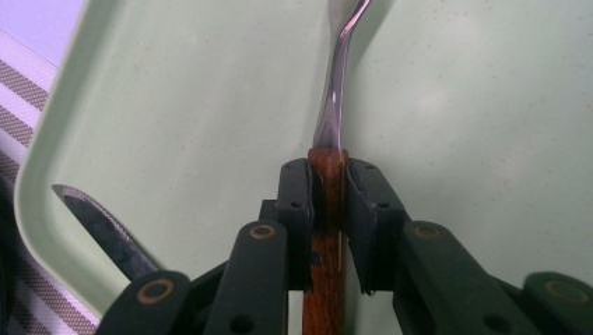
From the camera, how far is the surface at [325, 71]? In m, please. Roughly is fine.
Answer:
Around 0.12 metres
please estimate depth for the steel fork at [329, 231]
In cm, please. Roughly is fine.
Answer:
Around 9 centimetres
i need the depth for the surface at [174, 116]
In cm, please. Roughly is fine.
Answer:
Around 14 centimetres
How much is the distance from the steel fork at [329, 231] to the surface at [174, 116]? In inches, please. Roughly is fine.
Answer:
Around 3 inches
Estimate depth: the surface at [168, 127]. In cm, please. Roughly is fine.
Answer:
Around 14 centimetres
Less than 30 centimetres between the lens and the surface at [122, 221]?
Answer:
Yes
